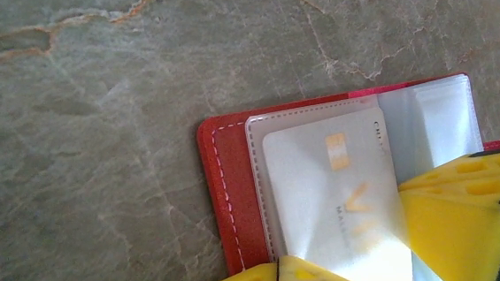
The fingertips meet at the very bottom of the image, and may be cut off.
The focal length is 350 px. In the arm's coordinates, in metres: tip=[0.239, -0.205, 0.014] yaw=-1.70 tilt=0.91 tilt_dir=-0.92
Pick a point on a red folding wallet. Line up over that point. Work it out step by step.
Red folding wallet: at (221, 136)
Going straight down, the gripper lands at: (268, 273)
Error right in the image ≈ -0.018 m
Error up in the image ≈ 0.036 m
Image right, in the arm's axes = (cos(yaw), sin(yaw)) = (cos(-1.70), sin(-1.70)) = (-0.129, -0.992)
Image up, in the arm's axes = (-sin(yaw), cos(yaw)) = (0.992, -0.129)
Move = error right × image right + error up × image up = -0.018 × (-0.129, -0.992) + 0.036 × (0.992, -0.129) = (0.038, 0.013) m
Goal = tip + move = (0.239, -0.205) + (0.038, 0.013) = (0.277, -0.192) m
Distance to move = √(0.038² + 0.013²) = 0.040 m
Lined up already (within 0.02 m)? 0.040 ≥ 0.02, so no
